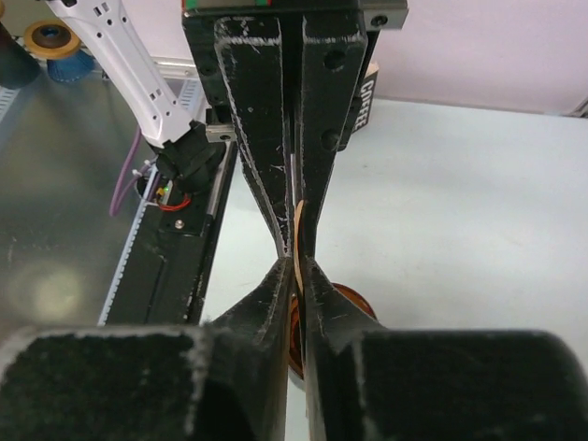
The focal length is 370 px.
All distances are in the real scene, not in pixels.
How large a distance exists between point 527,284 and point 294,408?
1.335 feet

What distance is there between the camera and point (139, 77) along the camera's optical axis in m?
0.447

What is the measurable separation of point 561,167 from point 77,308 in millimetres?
869

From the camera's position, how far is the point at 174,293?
0.558m

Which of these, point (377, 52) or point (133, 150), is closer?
point (133, 150)

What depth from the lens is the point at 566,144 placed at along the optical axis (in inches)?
27.52

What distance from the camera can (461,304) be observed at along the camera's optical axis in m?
0.551

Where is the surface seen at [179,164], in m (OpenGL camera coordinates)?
(-0.167, 0.081, -0.532)

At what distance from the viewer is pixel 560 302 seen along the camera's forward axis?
1.814ft

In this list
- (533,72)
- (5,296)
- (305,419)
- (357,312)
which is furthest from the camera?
(533,72)

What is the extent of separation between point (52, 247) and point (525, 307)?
0.757 meters

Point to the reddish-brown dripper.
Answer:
(355, 301)

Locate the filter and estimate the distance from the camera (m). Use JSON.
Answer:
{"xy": [297, 213], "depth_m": 0.163}

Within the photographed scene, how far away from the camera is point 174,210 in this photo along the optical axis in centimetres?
62.0

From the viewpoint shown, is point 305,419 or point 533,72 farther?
point 533,72

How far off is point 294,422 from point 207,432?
0.512 m

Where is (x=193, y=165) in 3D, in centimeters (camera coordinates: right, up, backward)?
(-15.1, 8.2, -55.3)

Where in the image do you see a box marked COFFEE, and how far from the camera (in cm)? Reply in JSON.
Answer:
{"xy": [369, 91], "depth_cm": 63.3}

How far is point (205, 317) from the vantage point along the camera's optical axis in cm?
54.6

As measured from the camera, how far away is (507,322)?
0.538 m
